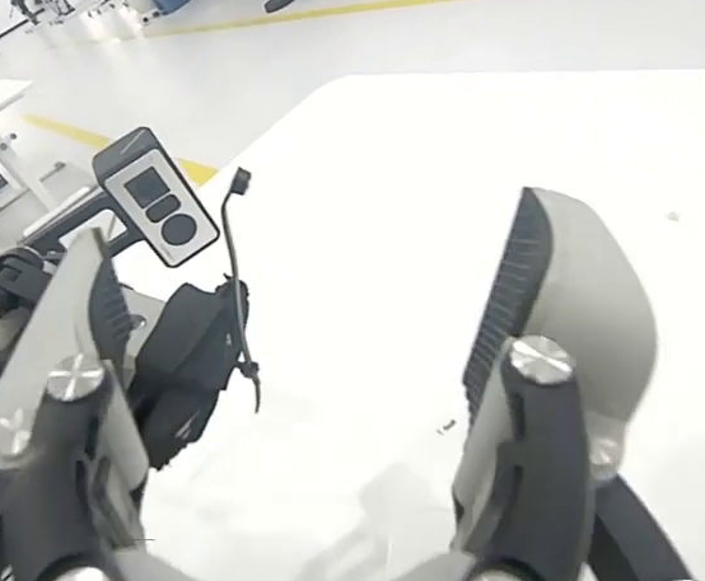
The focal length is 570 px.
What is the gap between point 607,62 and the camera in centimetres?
182.0

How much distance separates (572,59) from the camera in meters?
1.914

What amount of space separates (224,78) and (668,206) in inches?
120.73

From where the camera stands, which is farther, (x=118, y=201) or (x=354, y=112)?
(x=354, y=112)

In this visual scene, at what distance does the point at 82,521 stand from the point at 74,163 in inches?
136.75

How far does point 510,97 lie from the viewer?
1.859ft

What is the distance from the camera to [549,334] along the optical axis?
0.094 m

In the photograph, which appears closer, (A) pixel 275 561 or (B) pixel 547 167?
(A) pixel 275 561

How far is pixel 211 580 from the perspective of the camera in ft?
1.133

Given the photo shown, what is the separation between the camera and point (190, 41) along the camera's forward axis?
3902mm

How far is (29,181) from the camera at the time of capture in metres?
2.611

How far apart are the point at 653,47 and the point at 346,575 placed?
196.3cm

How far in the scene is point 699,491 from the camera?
0.943 ft

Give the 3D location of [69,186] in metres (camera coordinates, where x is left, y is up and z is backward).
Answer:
(1.529, 0.572, -2.858)

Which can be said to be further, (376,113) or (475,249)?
(376,113)

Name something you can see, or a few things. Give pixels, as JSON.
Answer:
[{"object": "thin black zip tie", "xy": [236, 261]}]

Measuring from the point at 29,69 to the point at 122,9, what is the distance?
1.038 meters

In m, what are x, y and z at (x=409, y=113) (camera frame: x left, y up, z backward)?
(-0.061, 0.204, -0.628)
